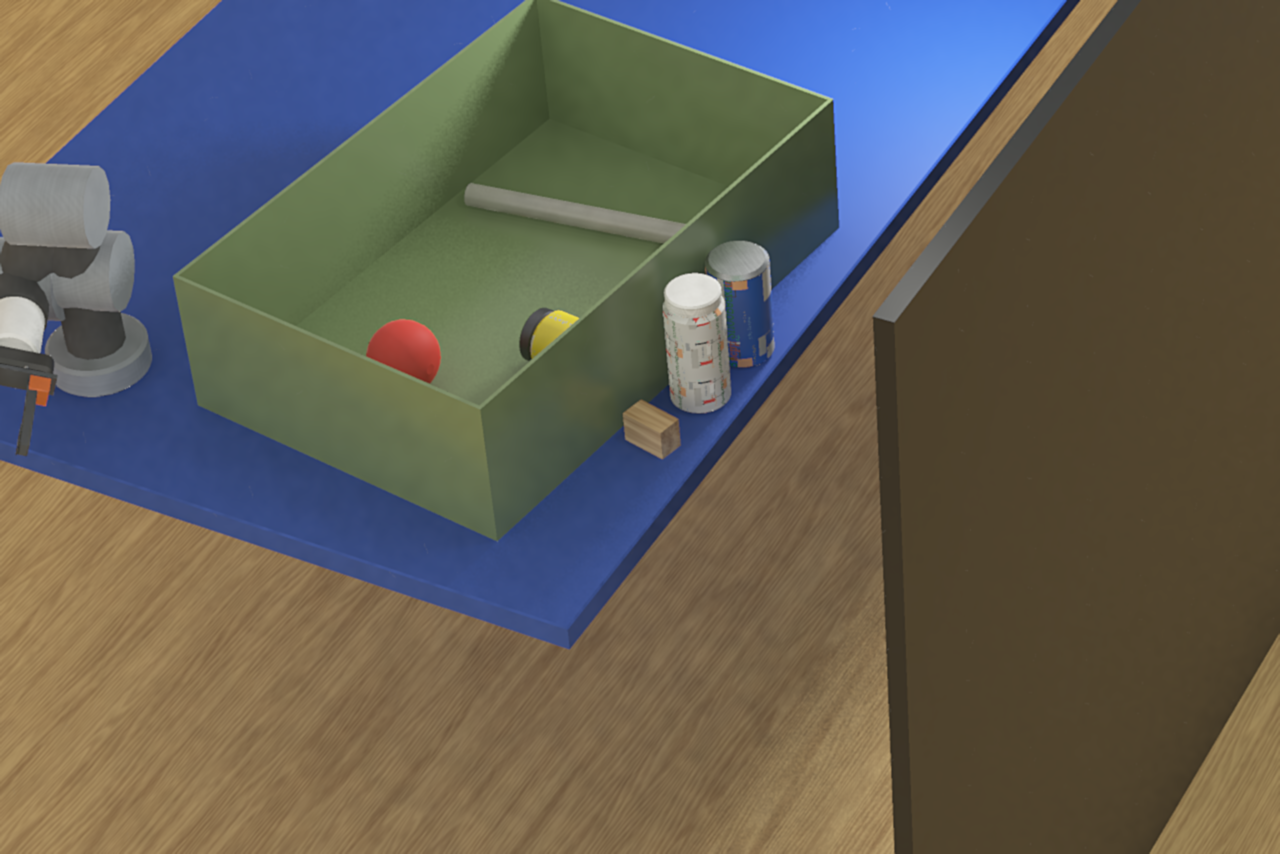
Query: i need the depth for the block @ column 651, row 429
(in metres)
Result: Somewhere near 3.68 metres.
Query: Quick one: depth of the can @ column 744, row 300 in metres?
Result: I'd say 3.73 metres.
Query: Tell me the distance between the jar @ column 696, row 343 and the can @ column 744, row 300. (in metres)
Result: 0.09 metres or so.
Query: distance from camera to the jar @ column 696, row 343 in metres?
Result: I'd say 3.68 metres.
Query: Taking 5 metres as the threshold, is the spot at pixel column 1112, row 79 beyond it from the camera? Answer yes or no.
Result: no
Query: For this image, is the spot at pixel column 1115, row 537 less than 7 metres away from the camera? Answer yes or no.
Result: yes
